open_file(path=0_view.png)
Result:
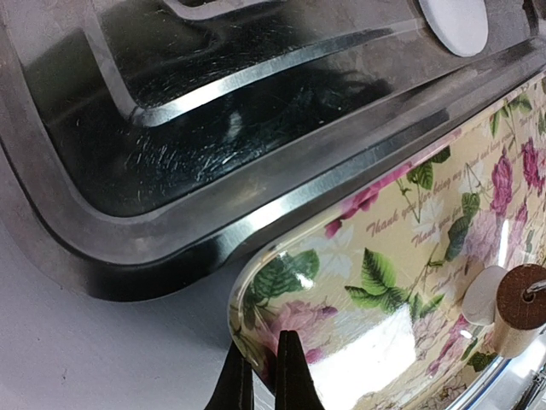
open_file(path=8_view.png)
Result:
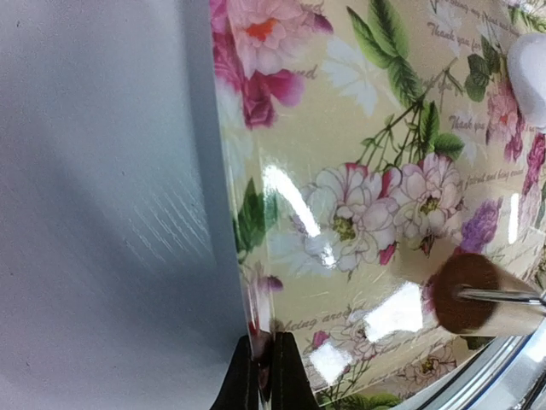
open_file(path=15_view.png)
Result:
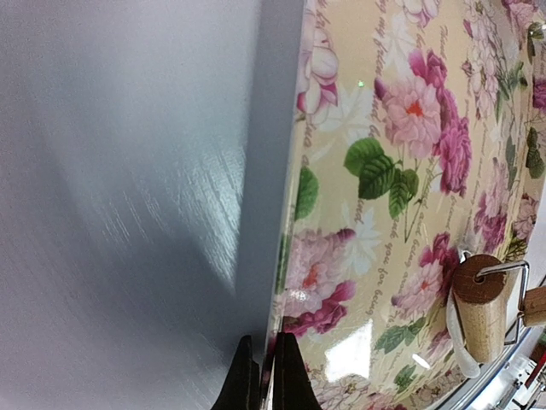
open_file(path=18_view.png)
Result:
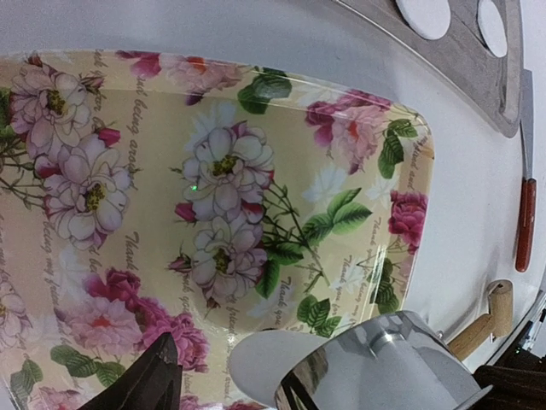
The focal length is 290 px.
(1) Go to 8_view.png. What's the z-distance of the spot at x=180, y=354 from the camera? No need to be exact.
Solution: Maybe 9 cm.
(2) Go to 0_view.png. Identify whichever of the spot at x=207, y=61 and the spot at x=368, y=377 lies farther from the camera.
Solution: Probably the spot at x=368, y=377.
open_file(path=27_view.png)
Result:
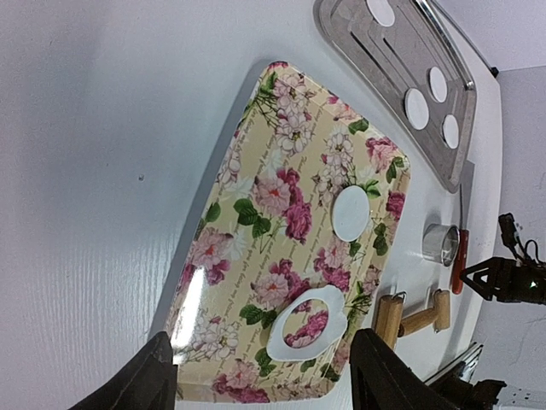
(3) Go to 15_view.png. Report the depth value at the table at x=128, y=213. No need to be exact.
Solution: Around 7 cm.
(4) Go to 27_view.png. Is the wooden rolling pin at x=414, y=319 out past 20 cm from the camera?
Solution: Yes
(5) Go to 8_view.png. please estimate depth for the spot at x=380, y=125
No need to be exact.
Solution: It's about 8 cm away.
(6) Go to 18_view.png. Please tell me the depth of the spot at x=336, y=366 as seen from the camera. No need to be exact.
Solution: Roughly 7 cm from the viewpoint.
